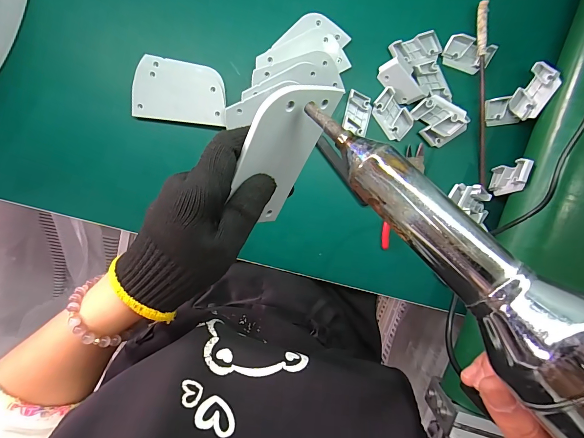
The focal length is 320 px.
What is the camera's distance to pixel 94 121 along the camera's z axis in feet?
1.398

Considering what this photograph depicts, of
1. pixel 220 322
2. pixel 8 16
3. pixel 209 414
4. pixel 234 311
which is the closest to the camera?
pixel 209 414

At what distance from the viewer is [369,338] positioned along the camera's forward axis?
0.494 metres

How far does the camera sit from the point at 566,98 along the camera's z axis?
40.0 centimetres

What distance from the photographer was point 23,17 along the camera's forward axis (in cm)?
39.9

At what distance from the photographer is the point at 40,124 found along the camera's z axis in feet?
1.391

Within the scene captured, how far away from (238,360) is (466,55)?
0.471 meters

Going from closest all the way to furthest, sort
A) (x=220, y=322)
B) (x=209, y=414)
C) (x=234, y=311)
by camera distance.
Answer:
(x=209, y=414) → (x=220, y=322) → (x=234, y=311)

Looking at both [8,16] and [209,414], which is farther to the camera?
[8,16]

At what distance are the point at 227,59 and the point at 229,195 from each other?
0.285m

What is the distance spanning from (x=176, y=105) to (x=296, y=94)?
0.895 feet

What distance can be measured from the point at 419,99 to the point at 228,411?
1.362ft

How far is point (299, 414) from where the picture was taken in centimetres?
21.3

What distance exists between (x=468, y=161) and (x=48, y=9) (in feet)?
1.920

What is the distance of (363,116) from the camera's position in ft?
1.442

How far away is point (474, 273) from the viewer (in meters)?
0.145

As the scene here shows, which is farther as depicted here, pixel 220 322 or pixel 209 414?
pixel 220 322

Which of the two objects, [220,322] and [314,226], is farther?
[314,226]

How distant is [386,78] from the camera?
1.404ft

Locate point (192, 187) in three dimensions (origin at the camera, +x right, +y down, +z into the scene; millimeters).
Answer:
(-61, -19, 196)

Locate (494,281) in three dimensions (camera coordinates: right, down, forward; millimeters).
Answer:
(90, 28, 141)

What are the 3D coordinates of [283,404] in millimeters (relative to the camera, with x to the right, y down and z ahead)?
(-6, 125, 216)

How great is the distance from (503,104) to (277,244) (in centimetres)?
37.4
